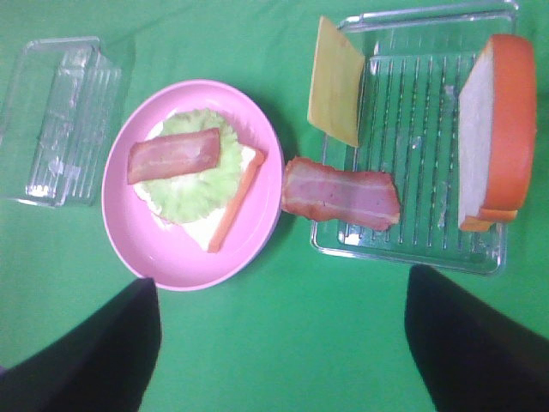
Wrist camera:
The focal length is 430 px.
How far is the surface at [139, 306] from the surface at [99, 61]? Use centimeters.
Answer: 49.8 cm
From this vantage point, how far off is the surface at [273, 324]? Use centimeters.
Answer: 38.4 cm
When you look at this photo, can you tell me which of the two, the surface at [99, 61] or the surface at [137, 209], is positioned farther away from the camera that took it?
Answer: the surface at [99, 61]
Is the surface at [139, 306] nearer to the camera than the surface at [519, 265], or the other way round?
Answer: the surface at [139, 306]
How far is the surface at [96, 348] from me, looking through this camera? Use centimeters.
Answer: 8.3 cm
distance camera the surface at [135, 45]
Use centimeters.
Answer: 51.0 cm
